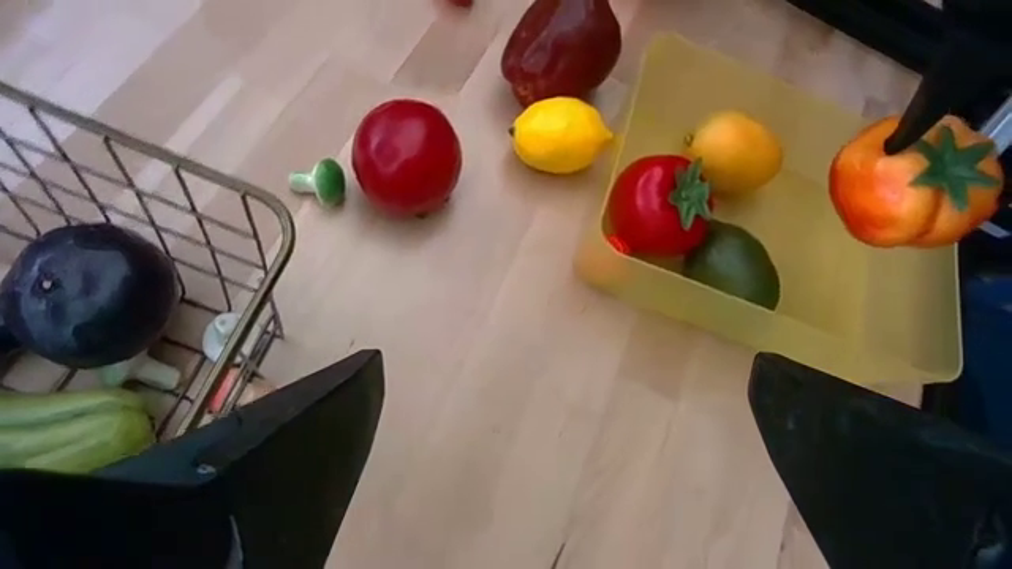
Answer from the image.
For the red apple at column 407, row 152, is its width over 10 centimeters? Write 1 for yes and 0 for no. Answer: 0
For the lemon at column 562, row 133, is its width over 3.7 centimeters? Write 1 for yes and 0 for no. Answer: 1
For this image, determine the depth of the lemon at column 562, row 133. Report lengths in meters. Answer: 0.345 meters
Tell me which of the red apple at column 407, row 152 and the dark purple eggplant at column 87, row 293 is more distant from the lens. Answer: The red apple
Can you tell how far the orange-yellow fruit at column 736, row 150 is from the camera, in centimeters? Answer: 36.6 centimeters
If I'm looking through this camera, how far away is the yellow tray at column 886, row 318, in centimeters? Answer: 38.9 centimeters
